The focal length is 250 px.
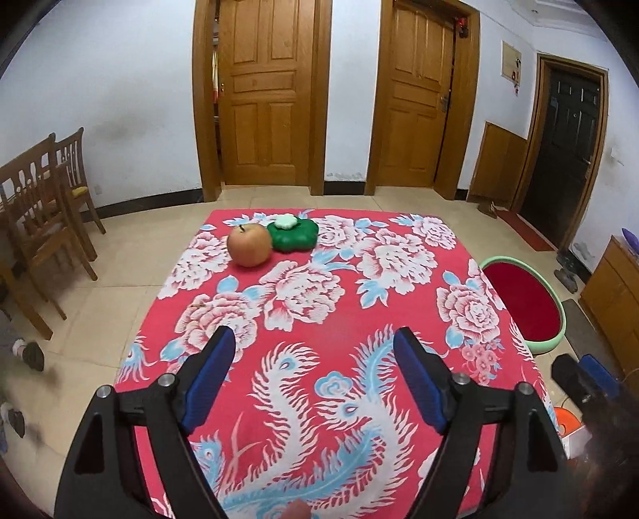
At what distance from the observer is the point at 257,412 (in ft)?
0.664

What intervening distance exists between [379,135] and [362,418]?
1.964 metres

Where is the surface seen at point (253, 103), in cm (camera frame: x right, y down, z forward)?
(-51.6, -132.4, 165.8)

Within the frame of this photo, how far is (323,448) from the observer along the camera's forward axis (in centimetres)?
17.7

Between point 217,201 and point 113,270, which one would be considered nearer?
point 113,270

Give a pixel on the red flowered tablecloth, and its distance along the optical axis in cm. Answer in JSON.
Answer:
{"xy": [320, 304], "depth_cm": 32.3}

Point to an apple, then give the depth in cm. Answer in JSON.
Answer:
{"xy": [248, 244], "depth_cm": 34.1}

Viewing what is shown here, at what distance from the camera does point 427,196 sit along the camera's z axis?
2159 millimetres

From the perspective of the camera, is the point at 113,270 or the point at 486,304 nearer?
the point at 486,304

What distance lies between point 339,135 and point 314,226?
1.545 m

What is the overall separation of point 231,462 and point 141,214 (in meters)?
2.211

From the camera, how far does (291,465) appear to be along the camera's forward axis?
0.531ft

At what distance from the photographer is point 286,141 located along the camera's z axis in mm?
1866

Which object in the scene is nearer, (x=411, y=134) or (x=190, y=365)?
(x=190, y=365)

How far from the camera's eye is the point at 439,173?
2195 mm

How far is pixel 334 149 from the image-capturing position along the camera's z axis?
175.2 cm

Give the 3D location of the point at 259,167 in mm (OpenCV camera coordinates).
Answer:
(-506, -853, 2017)

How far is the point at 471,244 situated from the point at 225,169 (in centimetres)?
214.6

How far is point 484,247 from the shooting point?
1.500m

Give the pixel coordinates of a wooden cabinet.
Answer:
(614,288)
